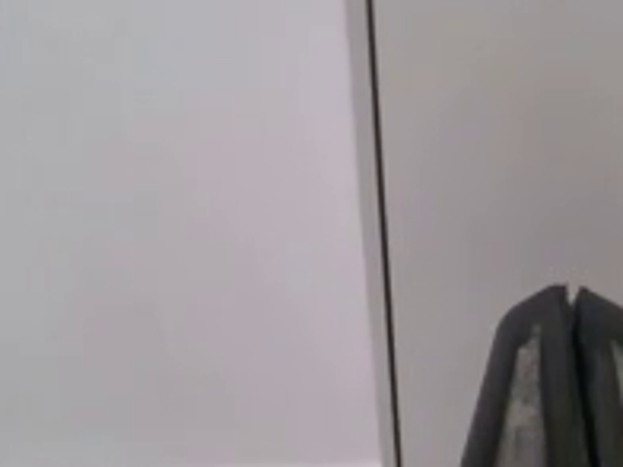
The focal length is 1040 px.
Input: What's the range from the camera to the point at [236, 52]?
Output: 31.3 inches
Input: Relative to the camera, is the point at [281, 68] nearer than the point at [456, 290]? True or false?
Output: False
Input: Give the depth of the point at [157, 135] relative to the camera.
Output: 33.2 inches
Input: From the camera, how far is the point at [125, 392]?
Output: 40.1 inches
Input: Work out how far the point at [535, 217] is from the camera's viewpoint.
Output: 20.4 inches
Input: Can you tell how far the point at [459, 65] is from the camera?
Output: 18.4 inches
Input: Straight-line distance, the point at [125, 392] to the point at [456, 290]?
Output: 21.5 inches
